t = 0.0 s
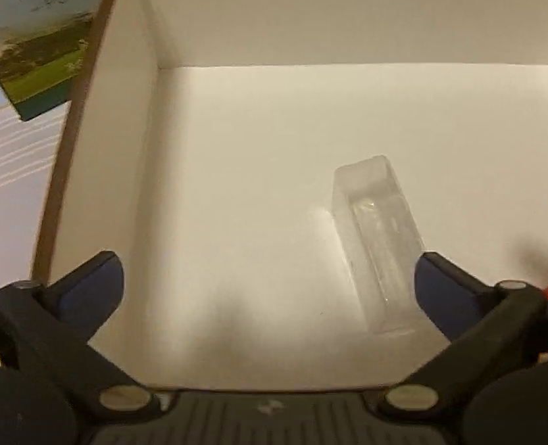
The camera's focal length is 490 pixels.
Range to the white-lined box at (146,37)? 0.306 m
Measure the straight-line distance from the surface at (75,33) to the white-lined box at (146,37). 0.049 m
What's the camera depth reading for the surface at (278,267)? 0.287 m
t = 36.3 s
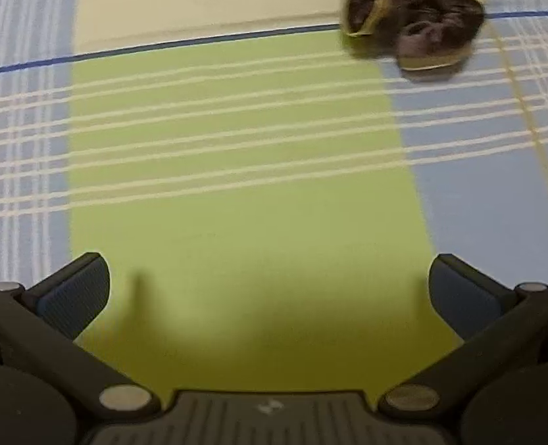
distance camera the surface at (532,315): 0.085 m
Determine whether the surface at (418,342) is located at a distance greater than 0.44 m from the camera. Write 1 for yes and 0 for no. 0
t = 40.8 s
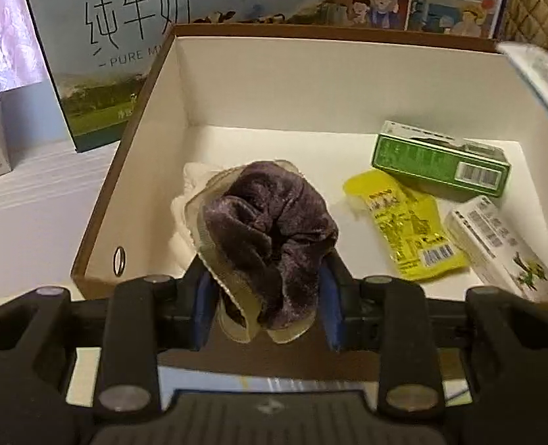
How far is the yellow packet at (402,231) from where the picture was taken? 0.373 m
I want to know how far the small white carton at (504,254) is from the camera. 0.344 m
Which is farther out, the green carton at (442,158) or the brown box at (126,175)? the green carton
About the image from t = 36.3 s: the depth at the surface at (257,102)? 0.210 m
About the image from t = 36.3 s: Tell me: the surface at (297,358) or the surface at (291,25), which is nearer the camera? the surface at (297,358)
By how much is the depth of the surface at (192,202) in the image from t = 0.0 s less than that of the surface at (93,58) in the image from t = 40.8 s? 0.070 m
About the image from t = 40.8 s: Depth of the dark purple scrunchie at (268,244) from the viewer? 0.139 m
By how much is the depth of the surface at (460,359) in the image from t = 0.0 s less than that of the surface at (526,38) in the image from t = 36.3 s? 0.152 m
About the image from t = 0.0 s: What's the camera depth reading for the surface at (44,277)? 0.168 m
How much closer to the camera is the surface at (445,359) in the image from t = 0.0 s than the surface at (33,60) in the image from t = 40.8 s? 1.242 m
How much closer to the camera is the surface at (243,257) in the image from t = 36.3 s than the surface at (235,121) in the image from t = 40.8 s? 0.263 m
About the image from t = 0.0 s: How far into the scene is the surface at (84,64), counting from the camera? 0.213 m
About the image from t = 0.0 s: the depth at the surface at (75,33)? 0.293 m
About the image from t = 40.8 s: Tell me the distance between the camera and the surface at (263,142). 0.455 m
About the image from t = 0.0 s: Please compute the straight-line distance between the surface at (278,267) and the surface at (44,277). 0.148 m
